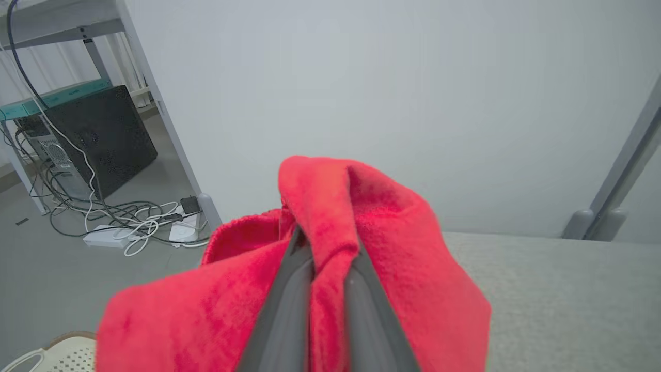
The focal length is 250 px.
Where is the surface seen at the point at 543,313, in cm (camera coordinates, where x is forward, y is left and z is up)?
(22.9, -20.1, -12.6)

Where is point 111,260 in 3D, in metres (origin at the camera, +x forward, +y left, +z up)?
(0.937, 0.823, -0.308)

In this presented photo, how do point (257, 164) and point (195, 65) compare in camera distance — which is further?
point (257, 164)

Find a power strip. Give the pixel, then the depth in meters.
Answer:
(107,237), 1.013 meters

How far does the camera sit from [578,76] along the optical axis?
14.80 inches

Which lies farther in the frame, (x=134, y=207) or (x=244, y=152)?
(x=134, y=207)

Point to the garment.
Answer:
(392, 258)

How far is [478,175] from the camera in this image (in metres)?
0.49

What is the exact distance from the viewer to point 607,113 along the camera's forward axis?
394 millimetres

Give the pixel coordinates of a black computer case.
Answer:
[97, 140]

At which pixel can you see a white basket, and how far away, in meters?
(57,353), 0.485 meters

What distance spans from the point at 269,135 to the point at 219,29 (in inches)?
7.90

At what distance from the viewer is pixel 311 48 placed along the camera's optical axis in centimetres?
42.0

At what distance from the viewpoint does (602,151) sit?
0.43 metres

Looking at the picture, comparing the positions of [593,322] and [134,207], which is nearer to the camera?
[593,322]

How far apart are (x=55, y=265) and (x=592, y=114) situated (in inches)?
65.37

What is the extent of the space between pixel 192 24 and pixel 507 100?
543mm

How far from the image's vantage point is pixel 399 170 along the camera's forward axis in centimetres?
52.2

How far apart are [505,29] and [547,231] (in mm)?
434

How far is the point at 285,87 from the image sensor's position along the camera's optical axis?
46.2cm

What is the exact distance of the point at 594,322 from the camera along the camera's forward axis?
0.21m
